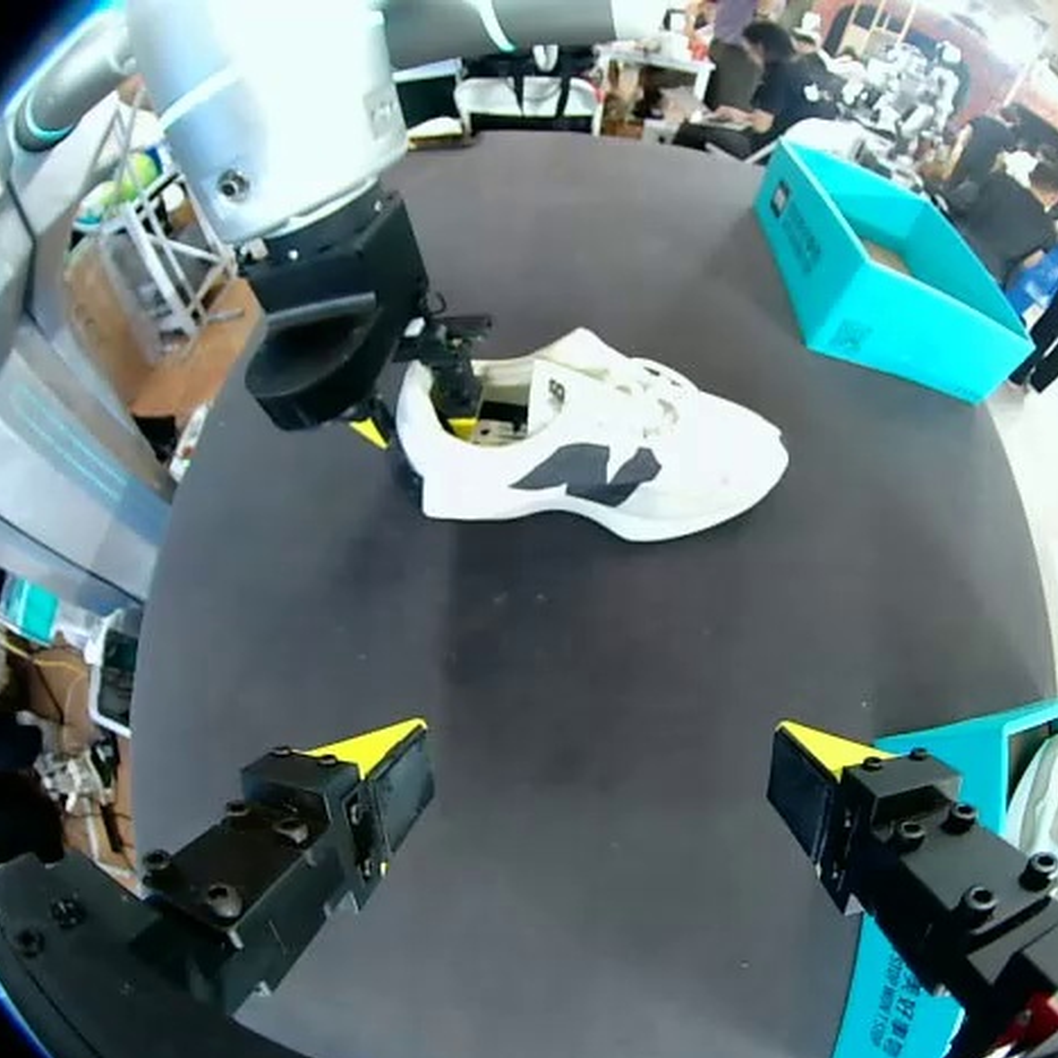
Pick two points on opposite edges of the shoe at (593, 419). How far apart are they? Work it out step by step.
Actual size ≈ 12.3 cm
Endpoints: (583, 514), (602, 343)
Size in pixels = √((602 − 583)² + (514 − 343)²) = 172 px
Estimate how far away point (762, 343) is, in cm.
46.1
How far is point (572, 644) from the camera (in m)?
0.33
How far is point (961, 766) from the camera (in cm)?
22.3
